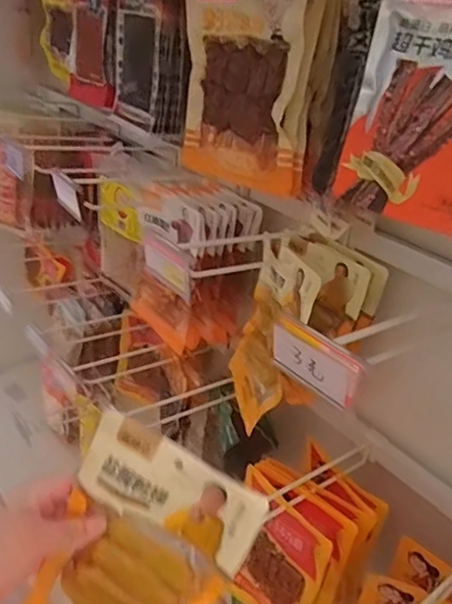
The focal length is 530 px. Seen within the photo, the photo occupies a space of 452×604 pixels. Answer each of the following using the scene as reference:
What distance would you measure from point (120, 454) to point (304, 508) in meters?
0.335

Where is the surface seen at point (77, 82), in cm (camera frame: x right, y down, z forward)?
(-31.9, -47.1, 113.4)

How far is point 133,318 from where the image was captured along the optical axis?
1.104 meters

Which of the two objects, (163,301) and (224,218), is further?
(163,301)

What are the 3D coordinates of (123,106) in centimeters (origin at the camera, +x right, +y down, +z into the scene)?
(-19.0, -36.3, 98.1)

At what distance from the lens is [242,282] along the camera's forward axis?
2.853 ft

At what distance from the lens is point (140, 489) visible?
1.420 ft

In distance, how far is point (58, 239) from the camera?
1.327m

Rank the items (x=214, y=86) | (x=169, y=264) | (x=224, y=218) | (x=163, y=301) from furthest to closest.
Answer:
(x=163, y=301) > (x=224, y=218) > (x=214, y=86) > (x=169, y=264)

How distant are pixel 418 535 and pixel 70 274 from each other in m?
0.922

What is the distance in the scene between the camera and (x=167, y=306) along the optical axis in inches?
33.98

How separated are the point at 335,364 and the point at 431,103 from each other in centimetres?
20.3

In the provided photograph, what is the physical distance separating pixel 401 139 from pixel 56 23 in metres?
1.094

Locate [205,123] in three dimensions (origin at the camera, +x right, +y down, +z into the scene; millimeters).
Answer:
(-27, -236, 699)

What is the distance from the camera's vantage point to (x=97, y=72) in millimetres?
1086

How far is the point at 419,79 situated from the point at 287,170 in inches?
10.69

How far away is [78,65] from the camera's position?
44.01 inches

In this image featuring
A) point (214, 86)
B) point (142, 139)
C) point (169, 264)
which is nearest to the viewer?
point (169, 264)

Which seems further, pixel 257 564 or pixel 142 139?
pixel 142 139

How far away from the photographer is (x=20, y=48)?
4.580ft

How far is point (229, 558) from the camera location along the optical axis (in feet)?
1.353

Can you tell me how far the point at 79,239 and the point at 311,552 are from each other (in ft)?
3.181

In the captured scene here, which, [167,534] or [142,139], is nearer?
[167,534]
